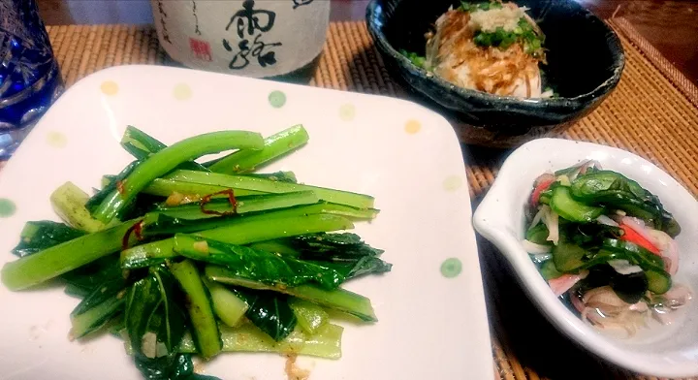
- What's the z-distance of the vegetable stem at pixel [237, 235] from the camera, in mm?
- Approximately 251 mm.
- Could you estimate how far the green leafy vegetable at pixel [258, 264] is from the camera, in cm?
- Approximately 24.2 cm.
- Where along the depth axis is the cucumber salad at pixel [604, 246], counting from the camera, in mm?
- Approximately 254 mm.
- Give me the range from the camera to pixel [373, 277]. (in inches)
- Approximately 10.4 in.
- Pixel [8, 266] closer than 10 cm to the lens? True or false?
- False.
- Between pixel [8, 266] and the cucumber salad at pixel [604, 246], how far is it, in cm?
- Approximately 20.4 cm.
